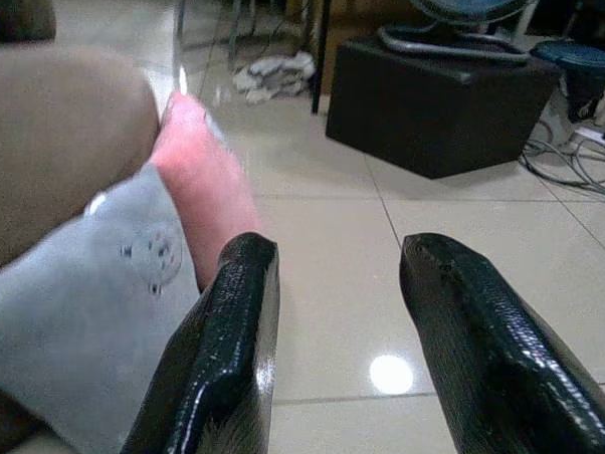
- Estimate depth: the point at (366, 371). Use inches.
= 26.8
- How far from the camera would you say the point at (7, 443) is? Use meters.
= 0.510
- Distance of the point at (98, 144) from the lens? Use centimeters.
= 50.0
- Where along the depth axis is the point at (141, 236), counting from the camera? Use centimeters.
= 41.7
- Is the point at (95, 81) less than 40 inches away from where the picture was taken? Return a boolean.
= True
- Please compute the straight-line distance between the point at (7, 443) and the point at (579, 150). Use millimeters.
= 1549
